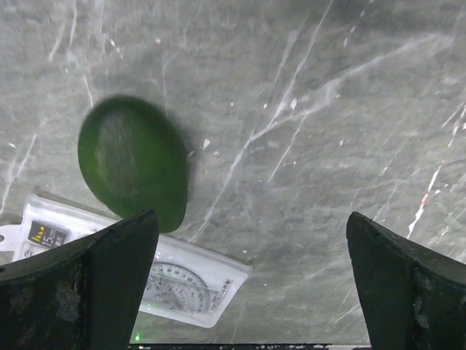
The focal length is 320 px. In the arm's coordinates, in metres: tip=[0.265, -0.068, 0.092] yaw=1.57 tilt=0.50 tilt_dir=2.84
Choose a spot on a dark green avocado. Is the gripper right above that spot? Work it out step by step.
Dark green avocado: pixel (132, 154)
Going straight down, the gripper lands at: (237, 152)
Gap right in the picture: about -0.067 m
Gap up in the picture: about 0.010 m
Picture right, in the arm's axes = (cos(yaw), sin(yaw)) = (cos(1.57), sin(1.57)) = (0.001, 1.000)
Picture up, in the arm's axes = (-sin(yaw), cos(yaw)) = (-1.000, 0.001)
Move = gap right * picture right + gap up * picture up = -0.067 * (0.001, 1.000) + 0.010 * (-1.000, 0.001) = (-0.010, -0.067) m
Goal = tip + move = (0.265, -0.068) + (-0.010, -0.067) = (0.255, -0.135) m
Length of the move = sqrt((-0.010)^2 + (-0.067)^2) = 0.068 m
Lined up (within 0.02 m)? 0.068 >= 0.02, so no
